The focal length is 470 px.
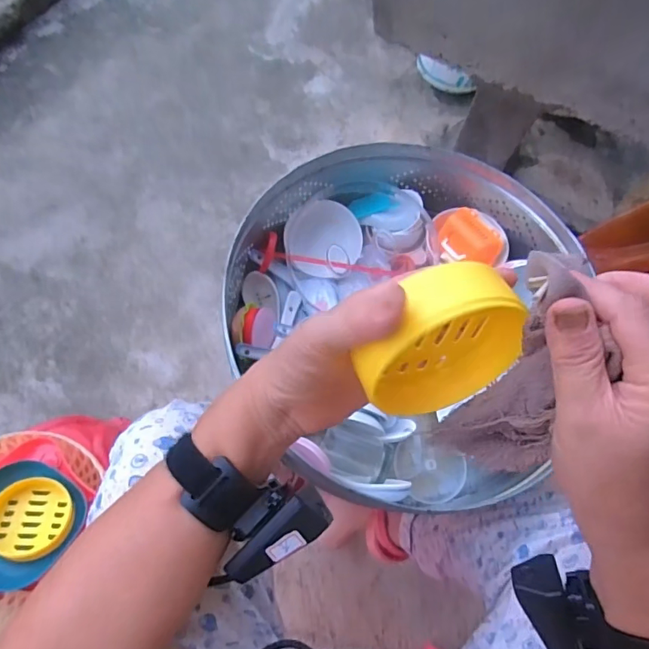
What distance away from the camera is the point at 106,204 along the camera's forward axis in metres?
1.130

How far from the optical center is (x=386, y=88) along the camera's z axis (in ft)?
4.543

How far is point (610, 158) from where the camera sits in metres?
1.320

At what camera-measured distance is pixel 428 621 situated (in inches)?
33.40

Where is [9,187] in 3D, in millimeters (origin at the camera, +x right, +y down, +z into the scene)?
(-761, -331, 1139)

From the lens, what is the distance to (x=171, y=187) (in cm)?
119.5

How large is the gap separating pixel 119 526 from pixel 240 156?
1.135 m

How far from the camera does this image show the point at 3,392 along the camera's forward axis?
947 millimetres

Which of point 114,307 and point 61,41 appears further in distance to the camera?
point 61,41

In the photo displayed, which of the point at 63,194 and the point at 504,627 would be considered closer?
the point at 504,627

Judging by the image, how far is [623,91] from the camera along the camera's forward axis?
61.9cm

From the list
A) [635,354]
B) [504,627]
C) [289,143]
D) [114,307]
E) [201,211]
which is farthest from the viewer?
[289,143]

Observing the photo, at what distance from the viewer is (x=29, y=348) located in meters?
0.984

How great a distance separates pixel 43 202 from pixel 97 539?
3.562 feet

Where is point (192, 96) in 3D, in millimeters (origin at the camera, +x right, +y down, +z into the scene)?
(-368, -636, 1317)

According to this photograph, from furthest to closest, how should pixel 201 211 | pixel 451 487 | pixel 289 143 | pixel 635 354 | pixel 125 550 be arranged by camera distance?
pixel 289 143
pixel 201 211
pixel 451 487
pixel 125 550
pixel 635 354

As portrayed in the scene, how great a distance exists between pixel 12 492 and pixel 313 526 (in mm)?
531

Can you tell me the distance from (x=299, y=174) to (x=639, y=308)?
15.71 inches

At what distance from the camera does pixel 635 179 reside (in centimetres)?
127.9

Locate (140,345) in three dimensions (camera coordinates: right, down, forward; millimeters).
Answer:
(-393, 45, 1009)

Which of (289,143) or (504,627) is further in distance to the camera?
(289,143)

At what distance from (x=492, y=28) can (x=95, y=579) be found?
0.744 metres

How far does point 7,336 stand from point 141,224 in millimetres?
376
